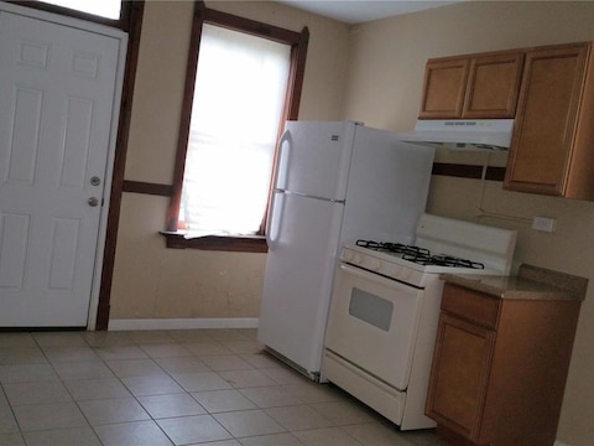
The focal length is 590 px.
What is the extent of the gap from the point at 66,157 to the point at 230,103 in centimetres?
131

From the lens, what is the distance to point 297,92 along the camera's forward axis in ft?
16.1

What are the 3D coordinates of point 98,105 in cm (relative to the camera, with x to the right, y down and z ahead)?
(-138, -81, 411)

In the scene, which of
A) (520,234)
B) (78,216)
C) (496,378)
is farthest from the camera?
(78,216)

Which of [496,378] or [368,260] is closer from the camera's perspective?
[496,378]

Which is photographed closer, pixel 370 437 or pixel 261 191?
pixel 370 437

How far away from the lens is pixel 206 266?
469 centimetres

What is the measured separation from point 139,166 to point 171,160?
0.25m

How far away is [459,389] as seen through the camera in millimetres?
3014

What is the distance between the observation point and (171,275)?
4.56 m

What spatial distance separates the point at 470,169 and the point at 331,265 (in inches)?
43.5

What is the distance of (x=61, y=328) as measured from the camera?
4199 millimetres

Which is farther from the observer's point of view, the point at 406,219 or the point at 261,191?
the point at 261,191

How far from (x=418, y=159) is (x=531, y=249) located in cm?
98

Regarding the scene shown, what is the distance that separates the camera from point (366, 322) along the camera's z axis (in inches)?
137

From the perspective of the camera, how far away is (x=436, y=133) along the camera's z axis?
11.9ft

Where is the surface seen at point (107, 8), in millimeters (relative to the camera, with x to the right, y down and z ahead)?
(-1318, -1489, 4108)

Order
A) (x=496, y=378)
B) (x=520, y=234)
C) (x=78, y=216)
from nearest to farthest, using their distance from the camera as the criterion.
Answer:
1. (x=496, y=378)
2. (x=520, y=234)
3. (x=78, y=216)

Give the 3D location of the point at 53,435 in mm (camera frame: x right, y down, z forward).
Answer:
(-1089, 950, 2653)

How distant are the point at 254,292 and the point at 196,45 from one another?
6.63ft

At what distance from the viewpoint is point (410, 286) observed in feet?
10.5

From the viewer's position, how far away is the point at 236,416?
10.2ft

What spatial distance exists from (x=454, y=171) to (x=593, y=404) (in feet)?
5.37
